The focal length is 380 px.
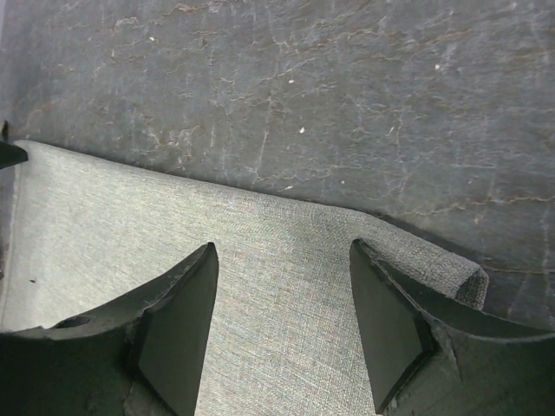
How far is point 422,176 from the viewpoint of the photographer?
13.7cm

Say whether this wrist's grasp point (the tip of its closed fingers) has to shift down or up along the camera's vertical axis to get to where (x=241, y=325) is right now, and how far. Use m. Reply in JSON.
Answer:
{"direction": "down", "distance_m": 0.044}

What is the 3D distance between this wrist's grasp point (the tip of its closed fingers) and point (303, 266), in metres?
0.03

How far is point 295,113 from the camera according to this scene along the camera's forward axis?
17.9 centimetres

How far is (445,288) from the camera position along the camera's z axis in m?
0.13

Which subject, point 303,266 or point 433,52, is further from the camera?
point 303,266

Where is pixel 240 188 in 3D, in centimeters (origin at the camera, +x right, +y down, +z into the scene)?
(-2.0, -1.0, 20.2)

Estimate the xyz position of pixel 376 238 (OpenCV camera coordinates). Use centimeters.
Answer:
(3.9, 1.2, 14.6)

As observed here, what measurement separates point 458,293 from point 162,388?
9.7 centimetres

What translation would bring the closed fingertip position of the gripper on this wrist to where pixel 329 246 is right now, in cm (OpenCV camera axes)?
(2.0, -0.1, 1.1)

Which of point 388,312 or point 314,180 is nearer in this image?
point 388,312

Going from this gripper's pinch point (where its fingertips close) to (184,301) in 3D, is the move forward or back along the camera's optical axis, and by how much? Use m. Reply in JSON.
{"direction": "back", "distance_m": 0.048}

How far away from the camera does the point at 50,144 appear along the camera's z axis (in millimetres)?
393

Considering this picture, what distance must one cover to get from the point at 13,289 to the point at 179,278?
454mm

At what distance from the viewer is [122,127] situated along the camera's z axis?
291 millimetres

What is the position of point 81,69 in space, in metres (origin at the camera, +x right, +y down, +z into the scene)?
(-0.179, -0.127, 0.348)

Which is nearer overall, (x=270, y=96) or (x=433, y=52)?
(x=433, y=52)

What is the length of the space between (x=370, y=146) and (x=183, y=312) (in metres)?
0.10

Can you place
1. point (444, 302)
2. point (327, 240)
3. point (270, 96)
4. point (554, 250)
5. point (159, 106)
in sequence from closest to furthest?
point (444, 302), point (554, 250), point (327, 240), point (270, 96), point (159, 106)

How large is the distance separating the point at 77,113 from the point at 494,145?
0.35 meters

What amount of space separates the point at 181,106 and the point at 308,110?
102 mm

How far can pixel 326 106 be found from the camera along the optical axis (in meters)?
0.17

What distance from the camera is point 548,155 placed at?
11.2 cm

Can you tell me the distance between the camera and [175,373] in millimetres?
94

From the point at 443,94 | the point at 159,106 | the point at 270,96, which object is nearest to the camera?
the point at 443,94

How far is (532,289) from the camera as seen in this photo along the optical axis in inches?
4.46

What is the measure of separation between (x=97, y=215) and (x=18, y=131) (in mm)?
254
